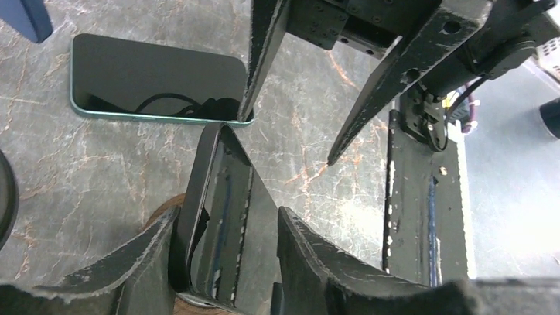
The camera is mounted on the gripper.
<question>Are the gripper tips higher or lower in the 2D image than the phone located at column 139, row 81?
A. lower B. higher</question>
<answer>A. lower</answer>
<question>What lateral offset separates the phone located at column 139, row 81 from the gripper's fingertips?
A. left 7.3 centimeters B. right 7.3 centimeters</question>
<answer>A. left 7.3 centimeters</answer>
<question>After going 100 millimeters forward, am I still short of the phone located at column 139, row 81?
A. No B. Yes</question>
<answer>B. Yes</answer>
